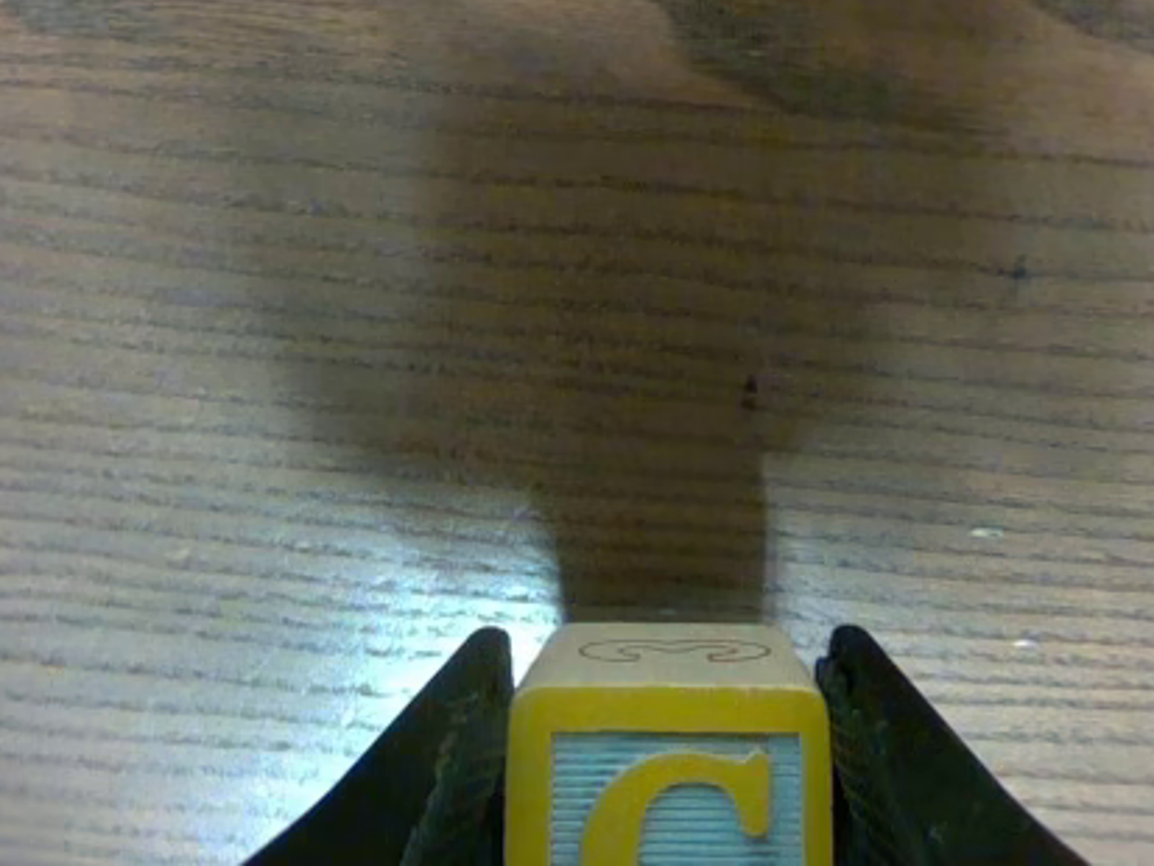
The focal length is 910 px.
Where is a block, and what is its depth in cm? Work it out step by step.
Position in the image: (666, 722)
Opposite edges: (509, 744), (828, 744)
Size in the image = 828 − 509 = 319 px
Actual size ≈ 2.6 cm
Depth = focal length × actual size ÷ size in the image = 910 × 2.6 ÷ 319 = 7.4 cm
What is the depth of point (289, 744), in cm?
12.2
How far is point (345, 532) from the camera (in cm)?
11.8
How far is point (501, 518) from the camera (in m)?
0.119
